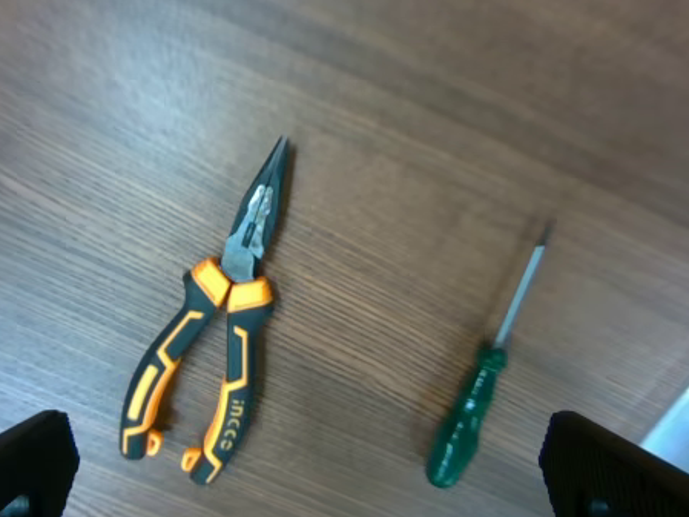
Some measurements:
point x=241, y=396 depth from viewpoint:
9 inches.
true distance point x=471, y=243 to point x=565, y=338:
3 inches.
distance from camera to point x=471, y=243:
10 inches.
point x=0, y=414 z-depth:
9 inches.
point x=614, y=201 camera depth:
10 inches.
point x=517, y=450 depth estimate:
10 inches.
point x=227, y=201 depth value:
9 inches.
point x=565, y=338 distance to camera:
10 inches.
